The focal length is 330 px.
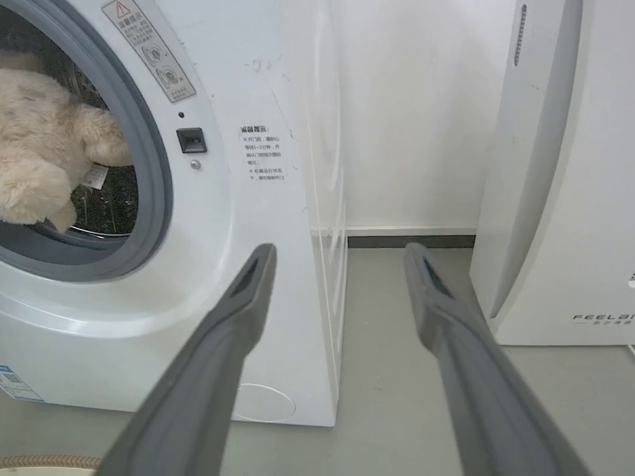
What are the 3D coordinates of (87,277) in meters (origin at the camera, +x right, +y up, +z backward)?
(-0.284, -0.049, -0.413)

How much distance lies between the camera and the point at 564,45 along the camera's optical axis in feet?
1.161

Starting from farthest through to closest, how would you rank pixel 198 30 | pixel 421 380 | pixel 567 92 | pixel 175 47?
pixel 421 380 → pixel 567 92 → pixel 175 47 → pixel 198 30

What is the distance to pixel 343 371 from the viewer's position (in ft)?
2.059

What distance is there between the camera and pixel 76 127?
12.98 inches

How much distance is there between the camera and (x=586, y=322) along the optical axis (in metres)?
0.550

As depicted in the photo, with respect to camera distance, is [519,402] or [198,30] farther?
[198,30]

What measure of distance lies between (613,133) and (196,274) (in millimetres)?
519

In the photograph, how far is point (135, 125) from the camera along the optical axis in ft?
0.948

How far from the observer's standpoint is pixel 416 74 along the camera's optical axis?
26.76 inches

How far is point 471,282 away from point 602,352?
0.936 feet

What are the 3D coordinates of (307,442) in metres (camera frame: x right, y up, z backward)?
(-0.015, -0.333, -0.529)

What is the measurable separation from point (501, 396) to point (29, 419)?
0.852 metres

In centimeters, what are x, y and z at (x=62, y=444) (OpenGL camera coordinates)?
(-44.0, -35.7, -56.4)

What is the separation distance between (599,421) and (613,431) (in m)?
0.022

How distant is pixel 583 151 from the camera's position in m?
0.376

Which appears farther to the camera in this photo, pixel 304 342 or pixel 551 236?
pixel 551 236

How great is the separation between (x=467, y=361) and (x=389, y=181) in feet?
2.614

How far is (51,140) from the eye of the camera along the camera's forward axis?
1.037 ft

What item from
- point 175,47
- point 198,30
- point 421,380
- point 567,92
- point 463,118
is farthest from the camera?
point 463,118

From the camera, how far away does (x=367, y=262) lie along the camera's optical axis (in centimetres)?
90.7

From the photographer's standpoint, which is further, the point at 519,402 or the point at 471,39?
the point at 471,39

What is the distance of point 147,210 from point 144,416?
318mm
